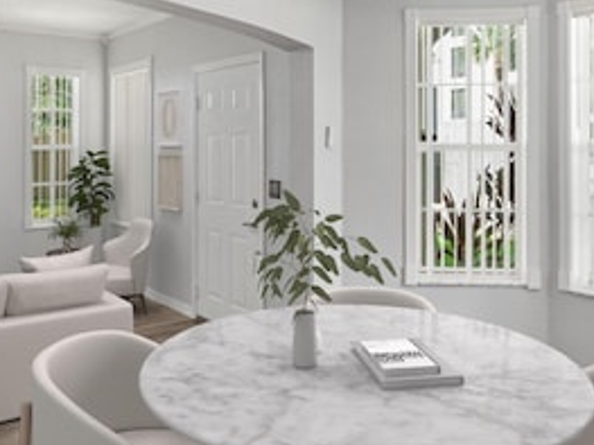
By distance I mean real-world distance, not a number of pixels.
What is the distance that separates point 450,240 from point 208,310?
7.41 ft

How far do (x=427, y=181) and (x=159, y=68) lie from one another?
10.4ft

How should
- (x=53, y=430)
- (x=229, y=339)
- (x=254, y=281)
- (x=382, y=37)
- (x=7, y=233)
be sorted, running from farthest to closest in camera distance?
(x=7, y=233) → (x=254, y=281) → (x=382, y=37) → (x=229, y=339) → (x=53, y=430)

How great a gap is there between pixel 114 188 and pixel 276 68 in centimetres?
321

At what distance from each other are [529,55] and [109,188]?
4599 mm

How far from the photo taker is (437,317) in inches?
100

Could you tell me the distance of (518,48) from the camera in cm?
382

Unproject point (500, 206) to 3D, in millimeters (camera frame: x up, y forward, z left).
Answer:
(113, 3969, -1214)

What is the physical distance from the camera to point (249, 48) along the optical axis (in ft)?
15.5

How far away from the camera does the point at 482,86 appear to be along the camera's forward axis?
154 inches

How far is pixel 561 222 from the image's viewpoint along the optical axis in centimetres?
381

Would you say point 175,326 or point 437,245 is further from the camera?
point 175,326

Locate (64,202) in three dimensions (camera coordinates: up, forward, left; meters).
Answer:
(0.26, 7.32, 2.57)

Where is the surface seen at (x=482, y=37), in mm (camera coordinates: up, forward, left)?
(1128, 3878, -1116)

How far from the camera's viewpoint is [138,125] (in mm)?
6472

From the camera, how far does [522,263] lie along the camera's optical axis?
13.0 feet

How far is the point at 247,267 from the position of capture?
501 centimetres

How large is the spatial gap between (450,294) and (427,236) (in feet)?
1.23

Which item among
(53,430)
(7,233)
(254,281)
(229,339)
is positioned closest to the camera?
(53,430)

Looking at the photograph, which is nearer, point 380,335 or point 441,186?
point 380,335

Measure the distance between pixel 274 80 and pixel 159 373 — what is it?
2.98 m

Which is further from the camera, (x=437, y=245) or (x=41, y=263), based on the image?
(x=41, y=263)

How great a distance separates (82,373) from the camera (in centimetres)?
213
